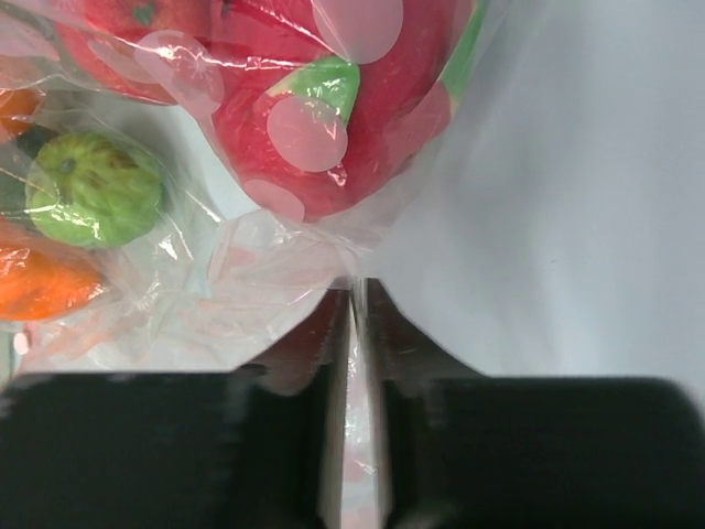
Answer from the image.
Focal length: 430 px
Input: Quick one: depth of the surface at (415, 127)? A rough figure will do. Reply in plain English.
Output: The distance between the lens and the surface at (415, 127) is 14 centimetres.
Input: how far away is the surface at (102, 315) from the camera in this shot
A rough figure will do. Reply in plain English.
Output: The surface at (102, 315) has a depth from the camera of 32 centimetres.
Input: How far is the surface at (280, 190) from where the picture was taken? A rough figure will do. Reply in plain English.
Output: From the viewpoint of this photo, the surface at (280, 190) is 15 centimetres away.
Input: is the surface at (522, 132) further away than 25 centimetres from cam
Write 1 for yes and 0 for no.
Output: 0
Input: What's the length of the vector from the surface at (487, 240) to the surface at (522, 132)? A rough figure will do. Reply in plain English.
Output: The straight-line distance between the surface at (487, 240) and the surface at (522, 132) is 5 centimetres.
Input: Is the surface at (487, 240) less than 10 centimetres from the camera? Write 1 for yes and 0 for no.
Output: 0
